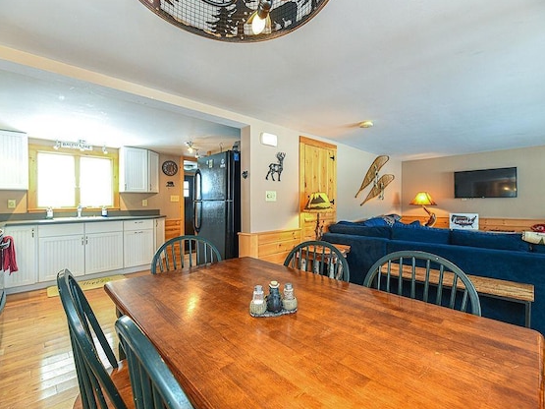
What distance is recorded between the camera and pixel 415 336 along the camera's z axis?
0.88m

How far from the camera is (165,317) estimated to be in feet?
3.38

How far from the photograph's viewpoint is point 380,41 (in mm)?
1582

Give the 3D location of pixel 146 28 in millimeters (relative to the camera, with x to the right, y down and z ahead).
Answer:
(-692, -970, 1456)

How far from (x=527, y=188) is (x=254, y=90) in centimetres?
564

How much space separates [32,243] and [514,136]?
6.96 m

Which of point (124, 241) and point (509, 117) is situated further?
point (124, 241)

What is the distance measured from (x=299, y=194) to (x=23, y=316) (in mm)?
3322

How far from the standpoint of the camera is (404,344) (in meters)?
0.83

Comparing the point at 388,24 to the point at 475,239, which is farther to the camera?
the point at 475,239

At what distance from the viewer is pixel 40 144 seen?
157 inches

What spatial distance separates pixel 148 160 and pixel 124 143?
604 mm

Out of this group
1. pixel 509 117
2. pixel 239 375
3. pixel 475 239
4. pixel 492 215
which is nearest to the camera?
pixel 239 375

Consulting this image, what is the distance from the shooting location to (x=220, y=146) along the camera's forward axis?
180 inches

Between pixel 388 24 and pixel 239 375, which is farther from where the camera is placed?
pixel 388 24

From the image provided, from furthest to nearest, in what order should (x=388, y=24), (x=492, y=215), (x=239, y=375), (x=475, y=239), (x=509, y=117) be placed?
(x=492, y=215), (x=509, y=117), (x=475, y=239), (x=388, y=24), (x=239, y=375)

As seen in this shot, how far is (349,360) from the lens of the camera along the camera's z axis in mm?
753

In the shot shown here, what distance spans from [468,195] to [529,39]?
4701 millimetres

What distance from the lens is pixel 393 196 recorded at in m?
6.29

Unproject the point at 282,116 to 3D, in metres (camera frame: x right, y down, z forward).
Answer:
(0.11, -0.99, 2.98)

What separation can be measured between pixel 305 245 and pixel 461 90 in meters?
1.99

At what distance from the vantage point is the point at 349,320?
1005 millimetres

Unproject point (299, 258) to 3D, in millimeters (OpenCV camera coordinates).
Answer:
(188, 380, 1872)
